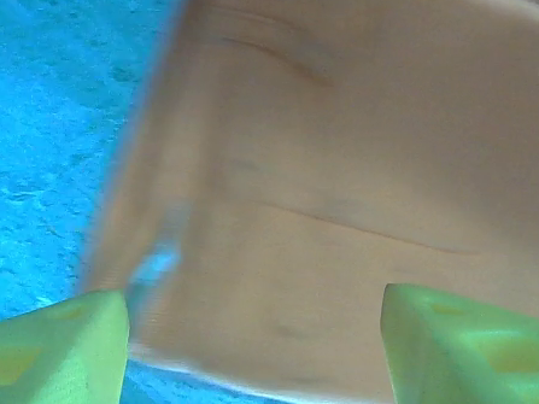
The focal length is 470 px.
Left of the end effector or right of it, where's the trousers at pixel x=371, y=147?
right
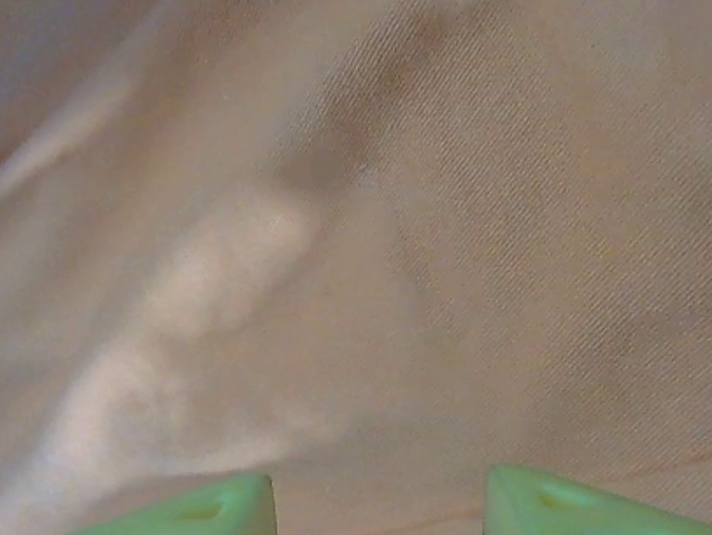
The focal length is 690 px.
Left of the end effector or right of it, where's the fabric at pixel x=425, y=174?
right
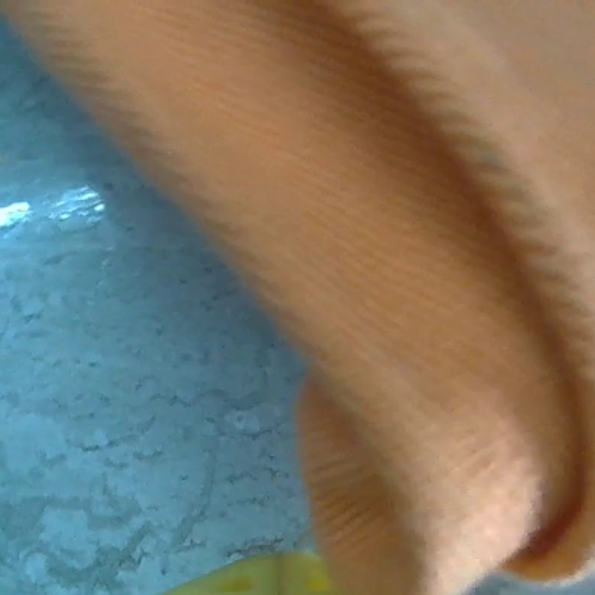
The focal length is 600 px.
Left of the end effector or right of it, where's the orange cloth at pixel x=454, y=303?
right
